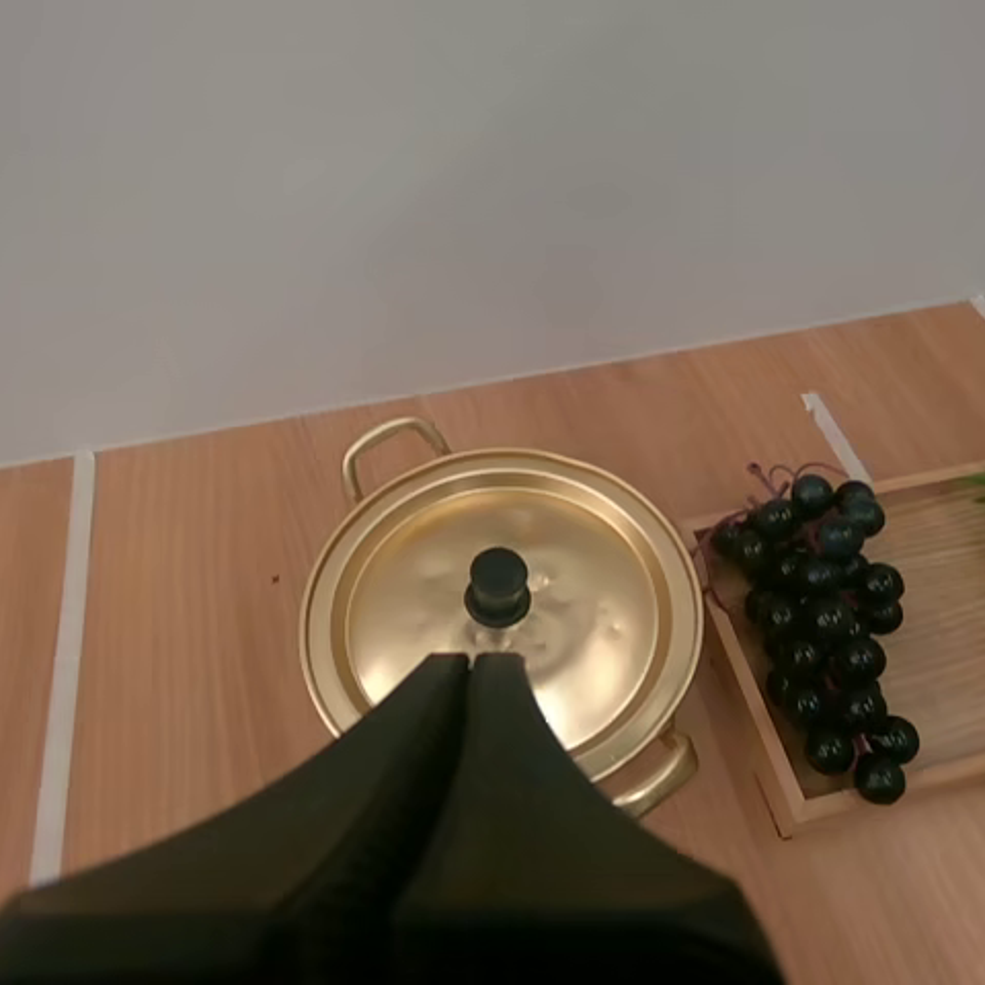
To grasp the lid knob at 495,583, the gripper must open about 2.4 cm.
